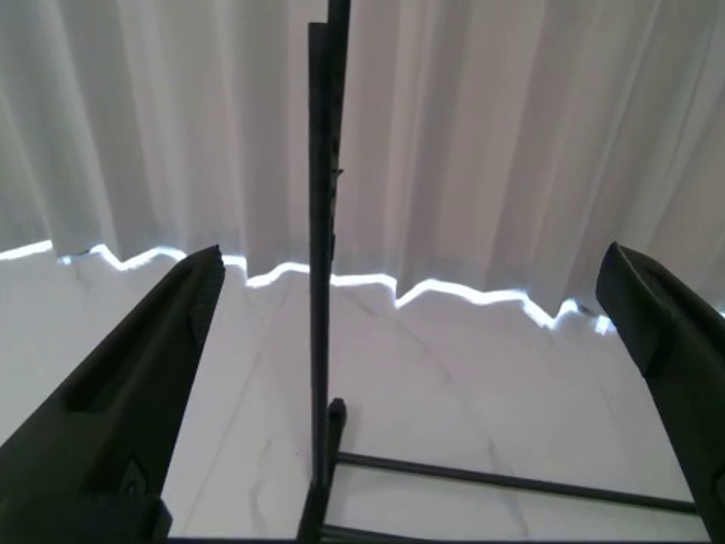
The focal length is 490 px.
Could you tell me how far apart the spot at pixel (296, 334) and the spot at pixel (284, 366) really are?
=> Around 11 cm.
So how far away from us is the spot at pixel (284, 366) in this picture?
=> 112 cm, roughly.
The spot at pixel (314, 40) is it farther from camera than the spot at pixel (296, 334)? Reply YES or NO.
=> NO
